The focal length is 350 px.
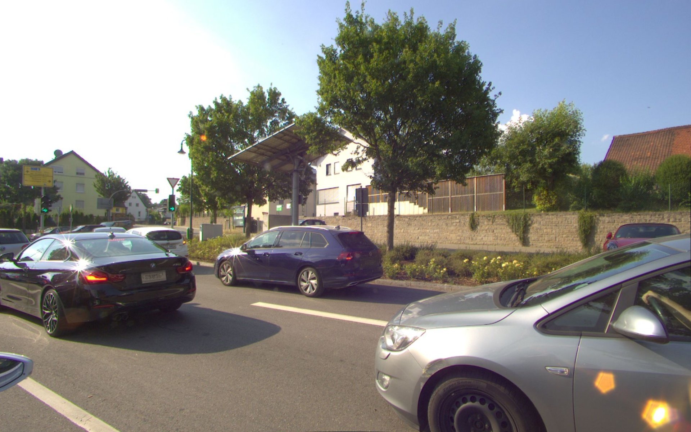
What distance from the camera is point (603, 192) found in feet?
62.5

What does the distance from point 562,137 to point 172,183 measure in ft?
82.8

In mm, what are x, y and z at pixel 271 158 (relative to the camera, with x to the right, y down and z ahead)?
(-3229, -2643, 15233)

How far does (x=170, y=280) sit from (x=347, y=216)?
92.4 feet

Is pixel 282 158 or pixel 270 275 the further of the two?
pixel 282 158

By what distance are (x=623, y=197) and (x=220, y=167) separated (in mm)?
20325

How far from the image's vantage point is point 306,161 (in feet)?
55.2

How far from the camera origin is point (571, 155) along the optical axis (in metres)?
21.1

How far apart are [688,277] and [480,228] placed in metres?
22.3

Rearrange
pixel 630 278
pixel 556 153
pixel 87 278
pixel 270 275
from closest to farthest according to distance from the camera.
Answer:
pixel 630 278 < pixel 87 278 < pixel 270 275 < pixel 556 153

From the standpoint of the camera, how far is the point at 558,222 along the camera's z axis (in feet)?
64.3

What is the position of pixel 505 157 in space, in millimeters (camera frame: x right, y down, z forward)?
(9335, -3644, 20635)

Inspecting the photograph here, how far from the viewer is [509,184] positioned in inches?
986

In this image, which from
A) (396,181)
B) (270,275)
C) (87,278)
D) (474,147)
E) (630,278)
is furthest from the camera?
(396,181)

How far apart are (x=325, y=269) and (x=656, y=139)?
41.5m

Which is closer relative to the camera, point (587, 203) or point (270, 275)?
point (270, 275)

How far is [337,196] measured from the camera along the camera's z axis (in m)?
41.7

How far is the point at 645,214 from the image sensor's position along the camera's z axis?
1685 centimetres

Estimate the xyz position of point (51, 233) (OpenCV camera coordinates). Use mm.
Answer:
(-30356, 1050, 36399)

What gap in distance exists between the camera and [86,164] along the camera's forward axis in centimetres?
6053

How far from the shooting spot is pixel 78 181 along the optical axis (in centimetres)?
5953

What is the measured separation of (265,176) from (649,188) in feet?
65.6

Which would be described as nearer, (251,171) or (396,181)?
(396,181)
